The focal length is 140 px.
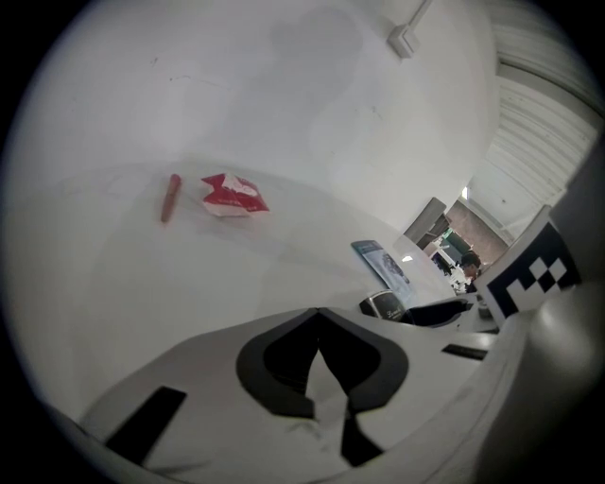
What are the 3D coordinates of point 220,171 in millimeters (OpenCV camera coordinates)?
(-197, -147, 267)

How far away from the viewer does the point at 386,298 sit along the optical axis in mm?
159

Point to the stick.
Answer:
(170, 198)

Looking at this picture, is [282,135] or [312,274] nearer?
[312,274]

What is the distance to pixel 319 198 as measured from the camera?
393 millimetres

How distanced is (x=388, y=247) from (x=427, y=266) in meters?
0.229

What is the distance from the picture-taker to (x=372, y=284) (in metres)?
0.207

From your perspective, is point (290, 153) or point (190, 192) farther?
point (290, 153)

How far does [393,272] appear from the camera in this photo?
25.6 centimetres

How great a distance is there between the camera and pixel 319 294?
15.2 centimetres

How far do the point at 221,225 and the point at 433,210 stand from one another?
1295mm

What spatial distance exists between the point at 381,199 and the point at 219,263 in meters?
0.696

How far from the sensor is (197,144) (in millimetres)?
233

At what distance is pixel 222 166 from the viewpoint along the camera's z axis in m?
0.287

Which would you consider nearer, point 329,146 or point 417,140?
point 329,146

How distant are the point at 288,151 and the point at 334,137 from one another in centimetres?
14.0

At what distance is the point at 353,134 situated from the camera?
14.50 inches

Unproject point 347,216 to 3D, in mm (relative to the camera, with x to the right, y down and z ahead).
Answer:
(103, -59, 385)
